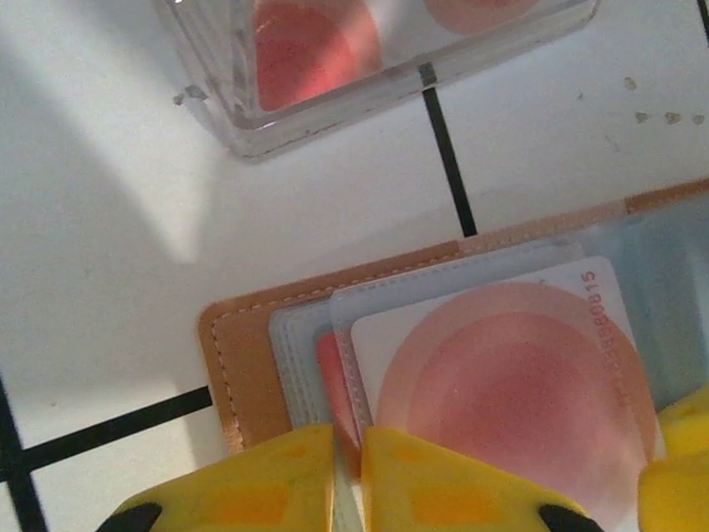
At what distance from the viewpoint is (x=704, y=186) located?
14.6 cm

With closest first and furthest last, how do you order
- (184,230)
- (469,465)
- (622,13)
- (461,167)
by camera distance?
(469,465), (184,230), (461,167), (622,13)

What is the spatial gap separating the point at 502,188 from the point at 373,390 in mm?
60

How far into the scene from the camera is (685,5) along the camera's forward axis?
0.491 ft

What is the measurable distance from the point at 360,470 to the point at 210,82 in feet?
0.25

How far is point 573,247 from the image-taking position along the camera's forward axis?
0.11 meters

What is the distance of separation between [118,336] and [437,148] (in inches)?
3.08

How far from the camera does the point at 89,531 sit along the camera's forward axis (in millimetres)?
88

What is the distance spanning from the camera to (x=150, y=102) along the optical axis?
96 millimetres

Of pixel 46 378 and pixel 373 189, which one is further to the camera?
pixel 373 189

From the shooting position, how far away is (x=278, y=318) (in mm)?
98

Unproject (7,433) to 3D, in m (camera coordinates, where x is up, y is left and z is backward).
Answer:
(-0.029, 0.059, -0.084)

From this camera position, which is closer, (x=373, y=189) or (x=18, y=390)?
(x=18, y=390)

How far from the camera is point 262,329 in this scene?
3.89 inches

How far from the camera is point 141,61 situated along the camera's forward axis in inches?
3.79

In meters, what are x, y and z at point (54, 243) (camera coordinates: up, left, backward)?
(0.004, 0.054, -0.089)

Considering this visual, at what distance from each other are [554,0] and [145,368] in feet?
0.41

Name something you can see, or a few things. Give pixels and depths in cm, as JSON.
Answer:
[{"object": "card holder", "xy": [245, 365], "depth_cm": 9.7}]
